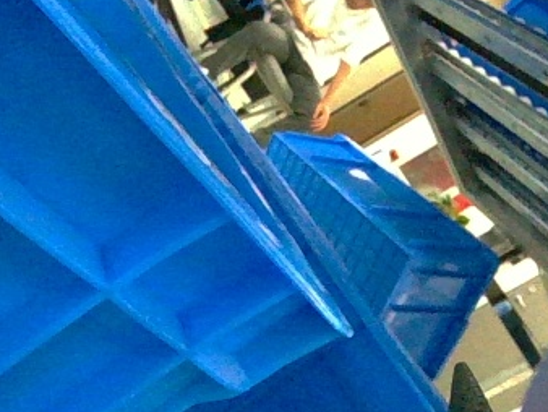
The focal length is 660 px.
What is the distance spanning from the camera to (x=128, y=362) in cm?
14.5

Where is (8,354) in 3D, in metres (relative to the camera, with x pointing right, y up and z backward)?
(-0.054, -0.030, -0.132)

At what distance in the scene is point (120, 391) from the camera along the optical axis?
0.504 ft

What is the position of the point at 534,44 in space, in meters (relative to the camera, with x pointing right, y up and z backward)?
(0.267, 0.166, -0.679)

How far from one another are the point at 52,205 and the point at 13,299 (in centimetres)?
2.5

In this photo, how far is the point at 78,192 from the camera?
0.121 m

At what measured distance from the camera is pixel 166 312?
0.139 metres

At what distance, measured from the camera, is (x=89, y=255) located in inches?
4.69

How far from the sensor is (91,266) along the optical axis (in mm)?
120

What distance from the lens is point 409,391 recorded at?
1.163 feet

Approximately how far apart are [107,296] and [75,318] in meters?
0.010

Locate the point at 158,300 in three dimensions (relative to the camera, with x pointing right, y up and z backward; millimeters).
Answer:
(-24, -20, -136)

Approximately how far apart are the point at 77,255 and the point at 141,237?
1.8 centimetres

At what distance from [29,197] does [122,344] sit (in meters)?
0.043

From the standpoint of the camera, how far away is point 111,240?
0.126m

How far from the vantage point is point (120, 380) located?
5.85 inches
